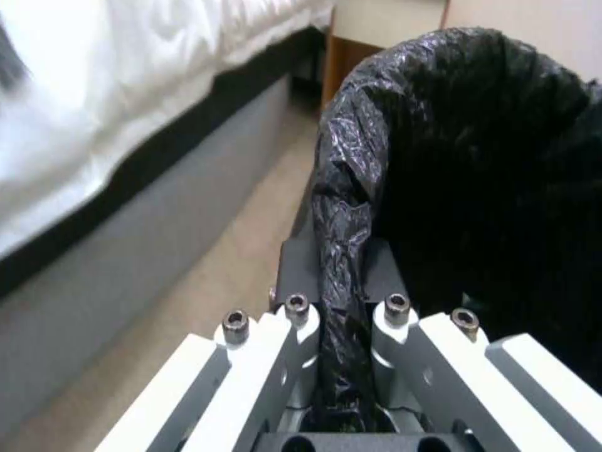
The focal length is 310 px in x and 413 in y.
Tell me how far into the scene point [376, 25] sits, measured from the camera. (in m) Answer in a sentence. I'd say 1.107 meters.
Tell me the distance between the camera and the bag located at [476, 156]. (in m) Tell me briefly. 0.179 meters from the camera.
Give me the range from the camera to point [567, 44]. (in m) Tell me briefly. About 1.192 meters from the camera.
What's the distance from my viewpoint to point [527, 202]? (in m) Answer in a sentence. The depth is 0.195 meters.
